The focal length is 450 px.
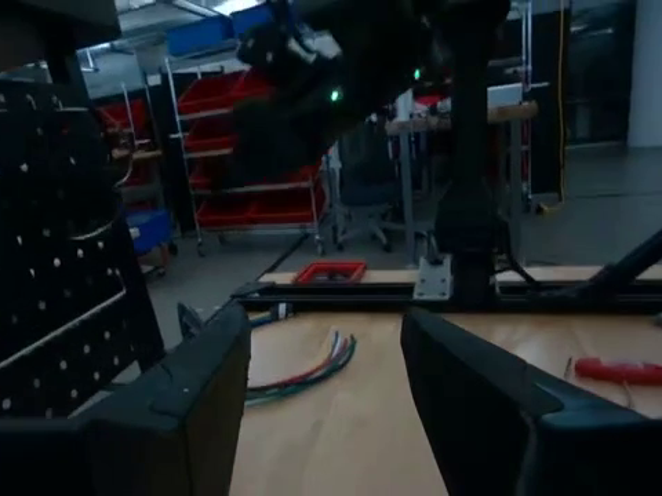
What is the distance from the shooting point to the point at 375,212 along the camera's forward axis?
3.762 m

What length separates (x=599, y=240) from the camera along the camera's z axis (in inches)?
117.35

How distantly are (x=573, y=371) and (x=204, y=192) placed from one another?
3570mm

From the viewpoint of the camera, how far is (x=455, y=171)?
602 millimetres

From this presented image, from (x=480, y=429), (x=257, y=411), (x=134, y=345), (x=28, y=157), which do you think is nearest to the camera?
(x=480, y=429)

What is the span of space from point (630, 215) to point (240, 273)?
2.858m

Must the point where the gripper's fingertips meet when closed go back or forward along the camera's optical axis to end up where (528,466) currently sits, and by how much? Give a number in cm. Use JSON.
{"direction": "back", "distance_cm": 4.5}

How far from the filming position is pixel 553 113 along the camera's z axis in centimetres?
362.7

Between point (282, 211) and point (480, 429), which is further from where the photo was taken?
point (282, 211)

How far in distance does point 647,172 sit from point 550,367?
15.178 ft

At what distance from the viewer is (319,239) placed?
3.644 metres

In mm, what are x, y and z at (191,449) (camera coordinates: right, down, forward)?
(-19, 28, 59)

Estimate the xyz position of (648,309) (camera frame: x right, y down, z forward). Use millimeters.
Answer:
(380, 74, 566)

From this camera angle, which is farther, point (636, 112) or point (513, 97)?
point (636, 112)

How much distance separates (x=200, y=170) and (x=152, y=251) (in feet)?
2.613

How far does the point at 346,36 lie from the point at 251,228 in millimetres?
3567

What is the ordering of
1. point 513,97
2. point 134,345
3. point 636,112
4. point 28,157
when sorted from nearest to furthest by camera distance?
point 28,157 → point 134,345 → point 513,97 → point 636,112

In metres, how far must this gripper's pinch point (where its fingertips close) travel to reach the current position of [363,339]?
0.490

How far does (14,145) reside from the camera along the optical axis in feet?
1.256

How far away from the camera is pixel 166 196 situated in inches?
150.87

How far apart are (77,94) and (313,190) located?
10.415ft

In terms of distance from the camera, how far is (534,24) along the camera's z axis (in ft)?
11.352

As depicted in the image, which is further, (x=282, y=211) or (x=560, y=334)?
(x=282, y=211)

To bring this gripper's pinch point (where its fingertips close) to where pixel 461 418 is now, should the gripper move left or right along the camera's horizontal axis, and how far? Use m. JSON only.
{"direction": "right", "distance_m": 0.024}

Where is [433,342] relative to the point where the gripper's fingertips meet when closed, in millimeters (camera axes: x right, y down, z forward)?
(21, -1, -16)

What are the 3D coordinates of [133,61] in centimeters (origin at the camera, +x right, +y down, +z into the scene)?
(-173.0, -163.5, 374.9)

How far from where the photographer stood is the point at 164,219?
333.1cm
